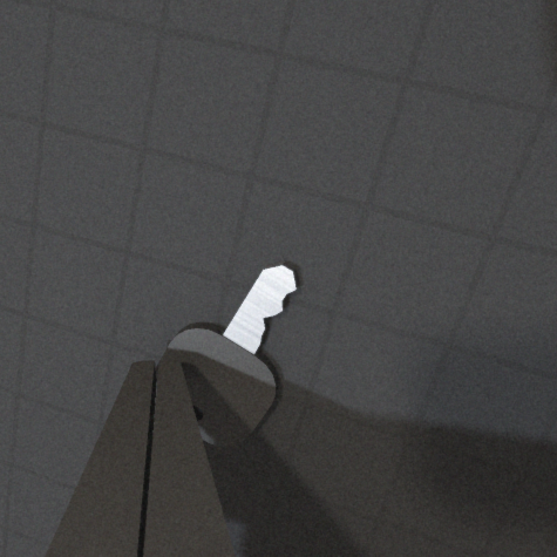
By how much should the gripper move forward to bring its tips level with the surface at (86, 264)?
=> 0.8in along the approach axis.
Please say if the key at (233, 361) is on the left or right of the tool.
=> Hmm, right.
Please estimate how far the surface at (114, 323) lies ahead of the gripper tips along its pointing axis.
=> Around 0.5in to go.
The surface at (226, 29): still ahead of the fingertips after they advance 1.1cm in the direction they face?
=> yes
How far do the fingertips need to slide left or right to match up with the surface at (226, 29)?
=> It's 0.6in right.
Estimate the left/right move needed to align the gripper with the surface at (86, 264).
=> Just about 0.7in left.
